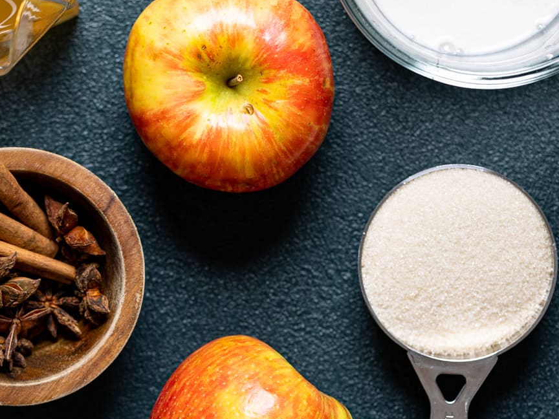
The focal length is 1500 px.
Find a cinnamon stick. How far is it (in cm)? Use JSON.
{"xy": [2, 251], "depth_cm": 54.0}
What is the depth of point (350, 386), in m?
0.568
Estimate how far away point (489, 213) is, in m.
0.556
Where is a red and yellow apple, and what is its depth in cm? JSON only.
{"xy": [228, 83], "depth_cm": 53.0}
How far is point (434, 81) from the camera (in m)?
0.565
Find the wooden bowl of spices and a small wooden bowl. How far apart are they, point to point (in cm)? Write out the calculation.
Wooden bowl of spices: at (15, 276), depth: about 54.7 cm
Small wooden bowl: at (46, 355), depth: about 55.2 cm
Difference across the image: about 3.1 cm
Depth difference = 55.2 - 54.7 = 0.5 cm
Total distance = sqrt(difference across the image^2 + depth difference^2) = sqrt(3.1^2 + 0.5^2) = 3.1 cm
